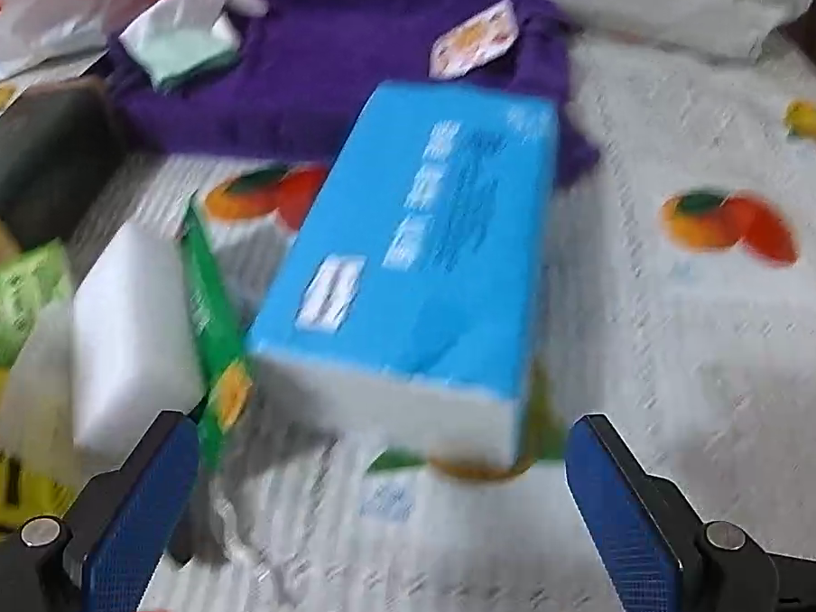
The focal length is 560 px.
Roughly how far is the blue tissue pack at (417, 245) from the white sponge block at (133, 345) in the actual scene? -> 10.2 cm
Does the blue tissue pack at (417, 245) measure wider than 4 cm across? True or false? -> true
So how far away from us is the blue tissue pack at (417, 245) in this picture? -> 18.7 cm
